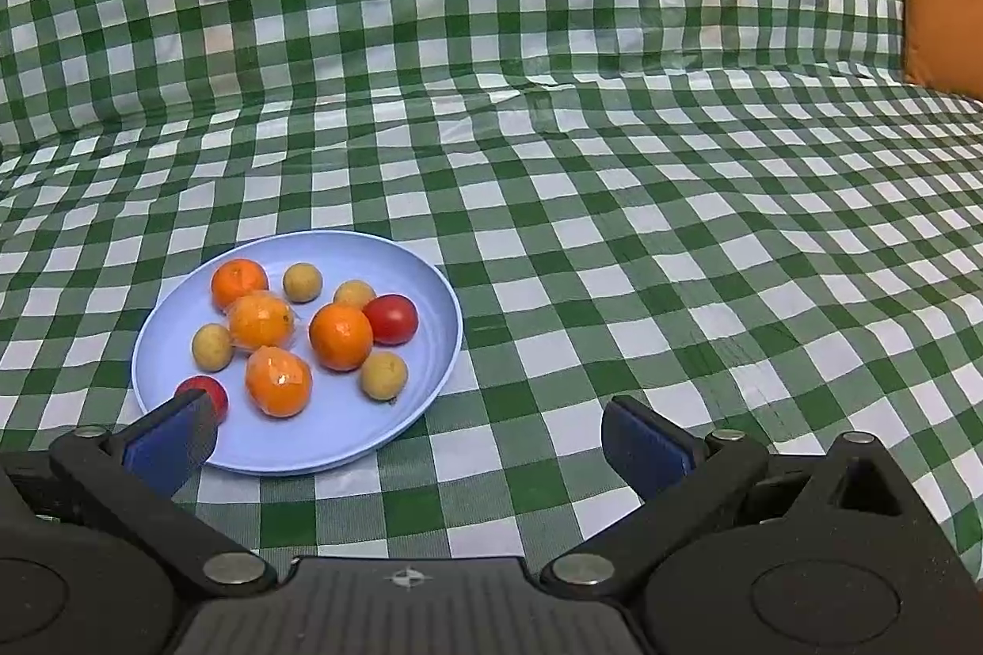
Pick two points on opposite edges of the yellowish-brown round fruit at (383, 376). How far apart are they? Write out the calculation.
Real size ≈ 2.7 cm
Endpoints: (383, 352), (383, 401)
Apparent size = 401 - 352 = 49 px
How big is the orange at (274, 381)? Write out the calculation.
Real size ≈ 3.7 cm
Endpoints: (244, 374), (310, 391)
Apparent size = √((310 - 244)² + (391 - 374)²) = 68 px
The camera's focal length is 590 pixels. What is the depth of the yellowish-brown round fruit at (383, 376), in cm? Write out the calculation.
Depth = focal length · real size / apparent size = 590 · 2.7 / 49 = 32.5 cm
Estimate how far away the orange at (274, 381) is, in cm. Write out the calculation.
Depth = focal length · real size / apparent size = 590 · 3.7 / 68 = 32.1 cm
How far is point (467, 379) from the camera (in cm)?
33.0
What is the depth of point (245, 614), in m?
0.049
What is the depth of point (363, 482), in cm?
28.0
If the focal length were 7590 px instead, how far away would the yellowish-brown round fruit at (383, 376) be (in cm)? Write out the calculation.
Depth = focal length · real size / apparent size = 7590 · 2.7 / 49 = 418.2 cm
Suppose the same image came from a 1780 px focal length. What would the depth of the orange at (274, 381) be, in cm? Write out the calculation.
Depth = focal length · real size / apparent size = 1780 · 3.7 / 68 = 96.9 cm
